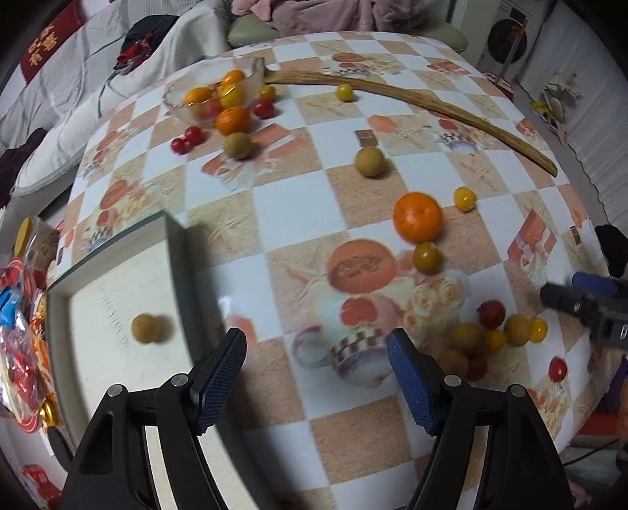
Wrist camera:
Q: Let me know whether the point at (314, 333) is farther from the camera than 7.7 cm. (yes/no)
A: yes
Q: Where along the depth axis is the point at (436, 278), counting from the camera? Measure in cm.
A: around 17.1 cm
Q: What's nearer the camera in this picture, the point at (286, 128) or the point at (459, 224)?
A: the point at (459, 224)
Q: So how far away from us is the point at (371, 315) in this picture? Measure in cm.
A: around 16.5 cm
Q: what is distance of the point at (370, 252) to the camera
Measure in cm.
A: around 17.9 cm
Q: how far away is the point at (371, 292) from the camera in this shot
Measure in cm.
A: around 17.0 cm
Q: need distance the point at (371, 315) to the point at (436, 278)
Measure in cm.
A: around 6.0 cm
